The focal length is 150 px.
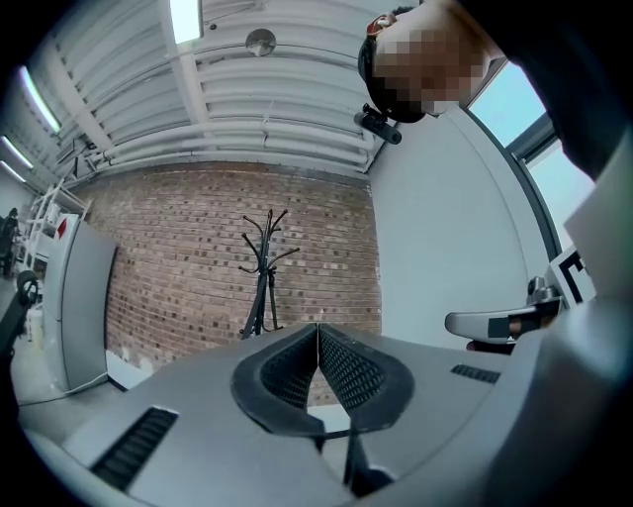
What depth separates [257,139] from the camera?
1119 millimetres

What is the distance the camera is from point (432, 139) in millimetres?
771

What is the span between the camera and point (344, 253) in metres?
1.27

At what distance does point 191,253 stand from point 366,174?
1993 millimetres

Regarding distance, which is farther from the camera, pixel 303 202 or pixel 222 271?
pixel 303 202

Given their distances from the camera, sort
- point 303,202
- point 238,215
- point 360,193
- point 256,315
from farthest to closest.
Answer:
point 360,193 > point 303,202 > point 238,215 > point 256,315

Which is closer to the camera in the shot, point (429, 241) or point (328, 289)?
point (429, 241)

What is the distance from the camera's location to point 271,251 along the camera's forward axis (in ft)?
3.78

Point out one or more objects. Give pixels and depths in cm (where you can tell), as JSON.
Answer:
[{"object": "coat rack", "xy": [263, 267], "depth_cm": 80.8}, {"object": "white wall", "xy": [435, 267], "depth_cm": 77.7}, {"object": "brick wall", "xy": [158, 257]}, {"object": "grey cabinet", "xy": [84, 297]}]

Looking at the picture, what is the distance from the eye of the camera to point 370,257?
1308 millimetres

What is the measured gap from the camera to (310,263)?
1184mm

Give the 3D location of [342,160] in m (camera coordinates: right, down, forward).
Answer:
(0.274, -0.944, 1.380)

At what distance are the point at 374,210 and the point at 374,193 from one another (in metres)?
0.20

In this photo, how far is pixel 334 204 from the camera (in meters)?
1.41

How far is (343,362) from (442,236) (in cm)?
103.1

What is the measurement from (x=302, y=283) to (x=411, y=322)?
846 millimetres

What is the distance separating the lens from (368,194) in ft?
5.07

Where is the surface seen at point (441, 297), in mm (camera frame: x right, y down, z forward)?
(736, 264, 703)
